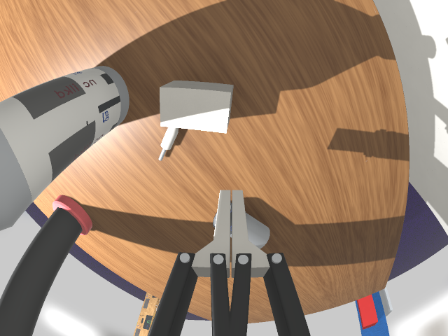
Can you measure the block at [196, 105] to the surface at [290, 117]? Approximately 8.2 cm.
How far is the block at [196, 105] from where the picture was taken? Approximately 12.7 cm.
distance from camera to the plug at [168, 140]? Approximately 16.9 cm.
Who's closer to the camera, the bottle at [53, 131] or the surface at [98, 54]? The bottle at [53, 131].
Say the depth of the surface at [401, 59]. Approximately 34.6 cm.
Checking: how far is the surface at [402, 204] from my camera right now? Approximately 19.6 cm.
